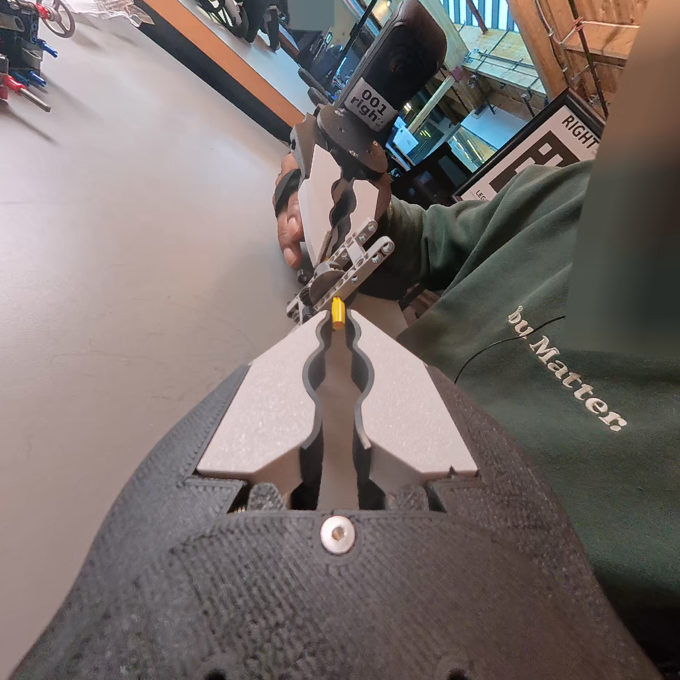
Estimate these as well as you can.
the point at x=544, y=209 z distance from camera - 32.3 cm.
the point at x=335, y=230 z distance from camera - 24.5 cm.
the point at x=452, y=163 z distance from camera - 116.6 cm.
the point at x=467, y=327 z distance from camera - 30.6 cm.
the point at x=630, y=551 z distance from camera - 17.4 cm.
